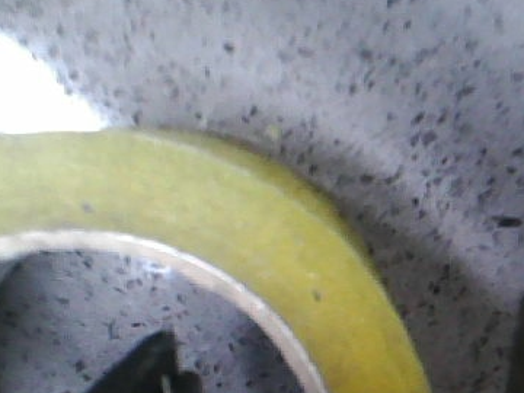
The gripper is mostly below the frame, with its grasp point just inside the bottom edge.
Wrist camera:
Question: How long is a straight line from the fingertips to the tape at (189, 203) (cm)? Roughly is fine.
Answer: About 4 cm from the tape at (189, 203).

